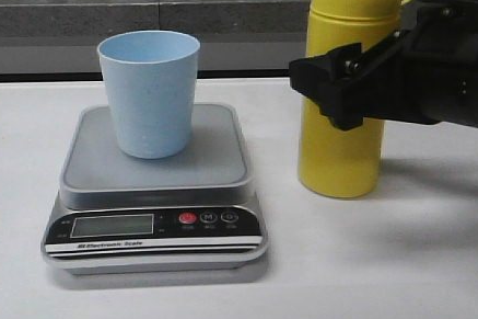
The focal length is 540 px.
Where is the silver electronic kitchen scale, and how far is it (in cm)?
(114, 209), 37.6 cm
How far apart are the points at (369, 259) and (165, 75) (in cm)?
18.4
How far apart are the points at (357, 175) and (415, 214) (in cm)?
5.0
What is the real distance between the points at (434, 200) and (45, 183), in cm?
31.2
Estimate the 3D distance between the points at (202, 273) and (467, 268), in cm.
17.1
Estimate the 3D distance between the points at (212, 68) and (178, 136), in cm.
28.7
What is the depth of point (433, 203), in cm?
41.4
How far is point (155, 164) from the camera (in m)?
0.41
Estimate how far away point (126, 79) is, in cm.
37.5
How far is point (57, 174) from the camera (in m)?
0.46
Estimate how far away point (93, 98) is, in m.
0.62
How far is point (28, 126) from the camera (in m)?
0.55
